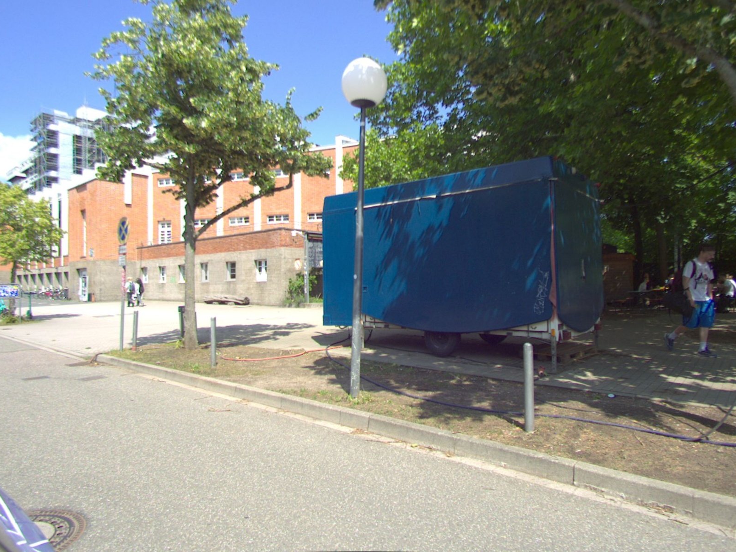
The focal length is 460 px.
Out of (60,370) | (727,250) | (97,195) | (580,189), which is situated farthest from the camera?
(97,195)

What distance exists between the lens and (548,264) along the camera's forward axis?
254 inches

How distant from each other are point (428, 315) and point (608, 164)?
4.63 metres

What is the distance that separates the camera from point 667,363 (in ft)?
23.4

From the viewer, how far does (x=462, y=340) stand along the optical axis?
24.7ft

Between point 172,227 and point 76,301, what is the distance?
965cm

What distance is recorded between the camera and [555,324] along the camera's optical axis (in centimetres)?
643

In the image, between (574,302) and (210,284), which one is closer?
(574,302)

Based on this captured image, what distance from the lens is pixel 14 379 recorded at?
784 cm

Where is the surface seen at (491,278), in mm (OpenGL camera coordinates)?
(1888, -40, -6981)

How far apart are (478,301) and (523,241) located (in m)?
1.14

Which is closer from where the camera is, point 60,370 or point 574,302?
point 574,302

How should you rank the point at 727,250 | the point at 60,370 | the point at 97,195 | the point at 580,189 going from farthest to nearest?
the point at 97,195, the point at 727,250, the point at 60,370, the point at 580,189

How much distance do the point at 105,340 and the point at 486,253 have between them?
1168cm

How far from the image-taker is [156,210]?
1457 inches

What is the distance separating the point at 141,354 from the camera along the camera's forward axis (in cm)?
976

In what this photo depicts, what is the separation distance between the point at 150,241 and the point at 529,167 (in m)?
36.3

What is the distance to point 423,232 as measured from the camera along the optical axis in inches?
304

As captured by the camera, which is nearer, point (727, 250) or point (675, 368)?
point (675, 368)

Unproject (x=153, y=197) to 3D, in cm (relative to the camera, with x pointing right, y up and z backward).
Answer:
(-1731, 618, -3706)

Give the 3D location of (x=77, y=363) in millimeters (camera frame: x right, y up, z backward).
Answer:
(-6157, -1793, -9705)

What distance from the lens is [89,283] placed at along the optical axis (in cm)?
3462

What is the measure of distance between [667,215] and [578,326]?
44.8ft
